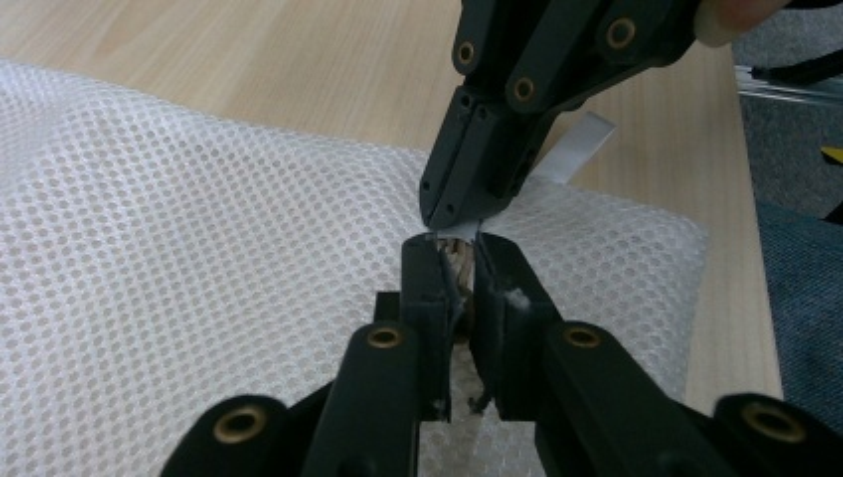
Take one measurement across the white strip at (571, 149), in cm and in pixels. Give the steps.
Actual span ≈ 1.2 cm
Endpoints: (559, 139), (586, 162)
Span in pixels = √((586 - 559)² + (162 - 139)²) = 35 px
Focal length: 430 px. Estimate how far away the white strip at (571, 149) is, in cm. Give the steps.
Depth = focal length × actual span / span in pixels = 430 × 1.2 / 35 = 14.7 cm
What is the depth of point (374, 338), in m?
0.070
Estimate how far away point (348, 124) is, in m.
0.160
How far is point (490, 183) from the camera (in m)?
0.115
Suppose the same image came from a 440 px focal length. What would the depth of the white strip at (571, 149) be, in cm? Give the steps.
Depth = focal length × actual span / span in pixels = 440 × 1.2 / 35 = 15.1 cm
